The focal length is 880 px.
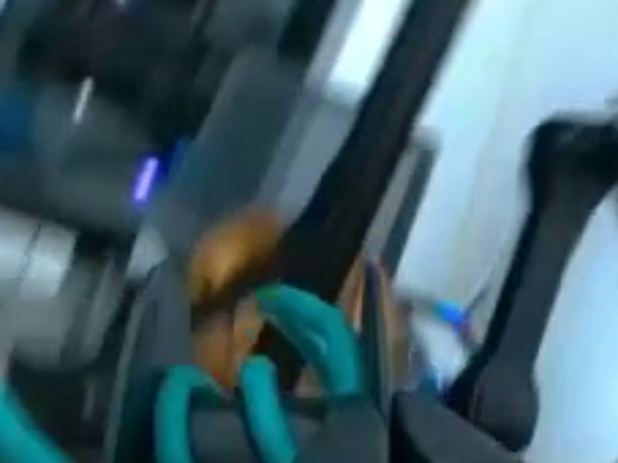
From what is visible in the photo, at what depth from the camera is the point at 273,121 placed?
1738 millimetres

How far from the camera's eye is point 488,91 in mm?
3324

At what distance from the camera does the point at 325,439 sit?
85 millimetres

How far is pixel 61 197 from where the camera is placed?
95.1cm

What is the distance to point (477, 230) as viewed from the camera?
3361 mm

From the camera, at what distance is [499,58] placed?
10.866ft

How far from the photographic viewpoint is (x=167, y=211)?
108.8 cm

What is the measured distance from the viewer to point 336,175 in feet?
2.095

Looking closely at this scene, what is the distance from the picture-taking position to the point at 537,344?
32.26 inches
